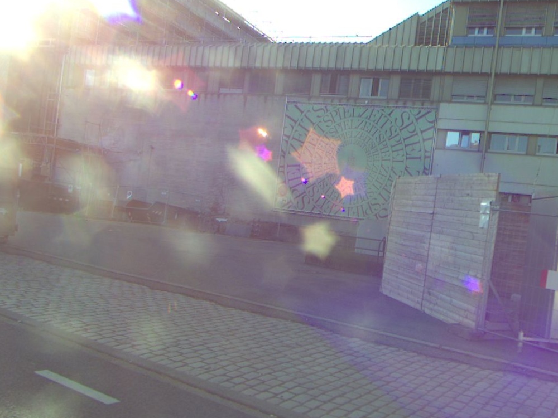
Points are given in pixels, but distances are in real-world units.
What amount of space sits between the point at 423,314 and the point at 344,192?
22.2 m

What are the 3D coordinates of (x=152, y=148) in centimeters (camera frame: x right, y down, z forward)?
(-813, -379, 3908)

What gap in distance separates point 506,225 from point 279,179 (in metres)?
20.6

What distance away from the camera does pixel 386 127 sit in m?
30.5

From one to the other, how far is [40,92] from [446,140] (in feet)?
101

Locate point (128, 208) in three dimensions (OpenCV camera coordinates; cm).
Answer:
(-826, 1, 3332)

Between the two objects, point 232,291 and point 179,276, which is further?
point 179,276

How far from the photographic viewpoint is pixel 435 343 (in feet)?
24.5

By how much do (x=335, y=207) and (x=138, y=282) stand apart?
21.6 meters

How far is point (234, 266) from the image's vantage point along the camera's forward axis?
570 inches

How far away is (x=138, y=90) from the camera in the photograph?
40.0 m

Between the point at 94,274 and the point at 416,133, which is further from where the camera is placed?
the point at 416,133

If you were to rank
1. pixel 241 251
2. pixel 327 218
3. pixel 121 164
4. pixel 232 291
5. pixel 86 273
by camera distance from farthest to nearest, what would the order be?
1. pixel 121 164
2. pixel 327 218
3. pixel 241 251
4. pixel 86 273
5. pixel 232 291

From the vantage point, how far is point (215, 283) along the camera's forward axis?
11.4 metres

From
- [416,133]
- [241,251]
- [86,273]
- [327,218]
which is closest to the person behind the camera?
[86,273]

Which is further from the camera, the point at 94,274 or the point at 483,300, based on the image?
the point at 94,274

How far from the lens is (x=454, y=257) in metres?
9.03

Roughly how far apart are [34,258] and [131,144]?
2775 cm

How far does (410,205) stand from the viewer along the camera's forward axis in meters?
11.0

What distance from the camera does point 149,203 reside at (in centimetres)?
3499

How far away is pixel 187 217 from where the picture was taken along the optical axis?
33841mm

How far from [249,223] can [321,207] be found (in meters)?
4.22

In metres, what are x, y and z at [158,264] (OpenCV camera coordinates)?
(-2.71, 1.26, 13.46)
